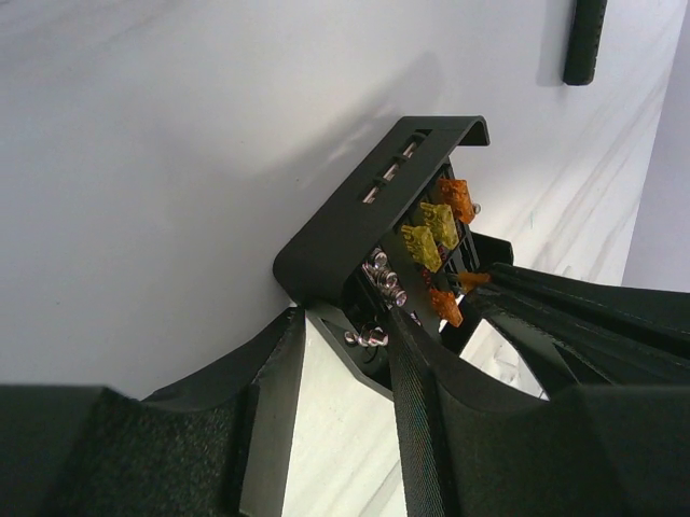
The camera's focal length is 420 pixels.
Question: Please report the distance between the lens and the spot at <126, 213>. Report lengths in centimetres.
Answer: 10.3 cm.

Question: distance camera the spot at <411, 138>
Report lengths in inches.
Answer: Approximately 6.0 in.

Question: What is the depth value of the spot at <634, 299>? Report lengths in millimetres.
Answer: Roughly 131 mm from the viewpoint.

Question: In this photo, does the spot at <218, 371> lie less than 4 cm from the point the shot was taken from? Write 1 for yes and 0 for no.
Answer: 0

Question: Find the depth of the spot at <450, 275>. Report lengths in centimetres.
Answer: Around 16.4 cm.

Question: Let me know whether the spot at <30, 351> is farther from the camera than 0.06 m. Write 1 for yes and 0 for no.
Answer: 1

